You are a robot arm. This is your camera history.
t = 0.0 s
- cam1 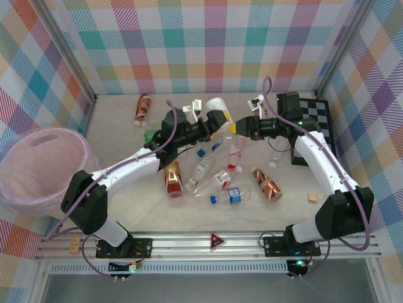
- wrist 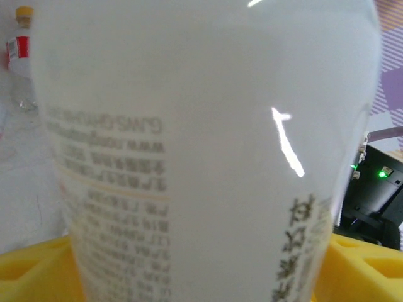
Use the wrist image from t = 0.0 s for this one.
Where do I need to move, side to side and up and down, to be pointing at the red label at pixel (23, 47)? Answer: Correction is 23.9 cm left and 5.4 cm up.
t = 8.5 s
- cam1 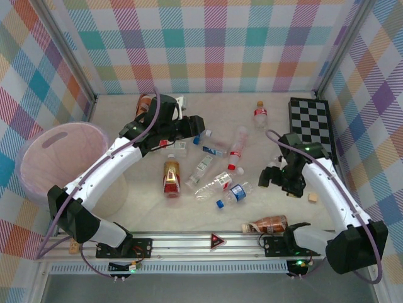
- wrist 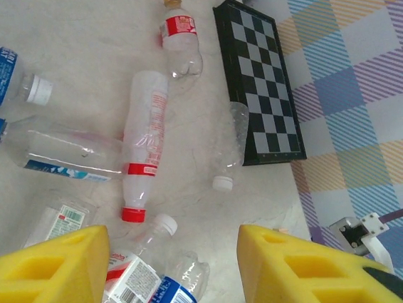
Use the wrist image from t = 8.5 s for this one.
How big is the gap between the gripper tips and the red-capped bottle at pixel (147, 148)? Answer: 27.6 cm in a straight line.
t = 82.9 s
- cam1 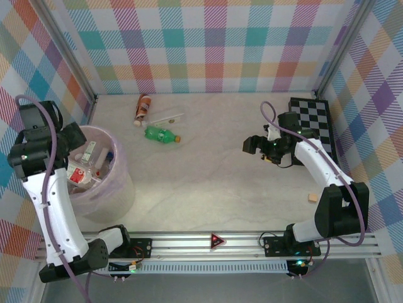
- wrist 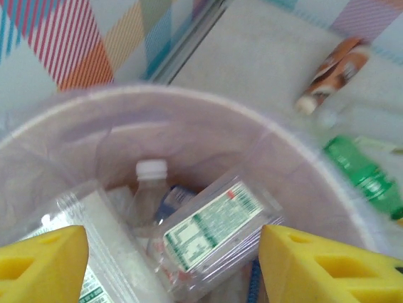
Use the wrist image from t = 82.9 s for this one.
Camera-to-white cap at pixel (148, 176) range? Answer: I'd say 28.5 cm.
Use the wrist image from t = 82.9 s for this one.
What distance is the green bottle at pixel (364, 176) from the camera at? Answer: That's 41.0 cm.
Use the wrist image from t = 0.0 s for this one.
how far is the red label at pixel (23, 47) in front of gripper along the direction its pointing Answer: The red label at pixel (23, 47) is 29.6 cm ahead.
